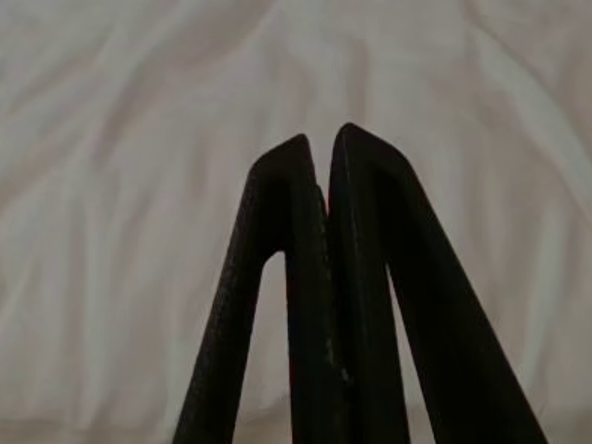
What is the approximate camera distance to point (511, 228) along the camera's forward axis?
0.418 m

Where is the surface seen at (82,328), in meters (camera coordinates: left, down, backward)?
(0.087, 0.043, -0.389)

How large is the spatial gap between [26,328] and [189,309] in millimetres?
67

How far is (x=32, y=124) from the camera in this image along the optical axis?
0.454 m

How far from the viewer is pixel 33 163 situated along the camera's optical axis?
0.436m

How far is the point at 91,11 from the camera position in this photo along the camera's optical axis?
0.528 meters

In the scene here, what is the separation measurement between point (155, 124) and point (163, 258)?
0.080 m

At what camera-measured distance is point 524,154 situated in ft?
1.462

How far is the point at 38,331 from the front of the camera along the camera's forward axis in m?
0.389

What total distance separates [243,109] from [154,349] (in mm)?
134

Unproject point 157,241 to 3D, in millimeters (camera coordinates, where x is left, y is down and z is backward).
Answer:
(59, 8, -407)

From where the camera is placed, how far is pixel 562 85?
48.3 centimetres

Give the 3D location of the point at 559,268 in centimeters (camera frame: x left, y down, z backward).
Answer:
(-10.7, 1.9, -40.8)

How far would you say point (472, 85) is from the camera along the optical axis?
0.479 m

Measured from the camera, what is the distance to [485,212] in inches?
16.65
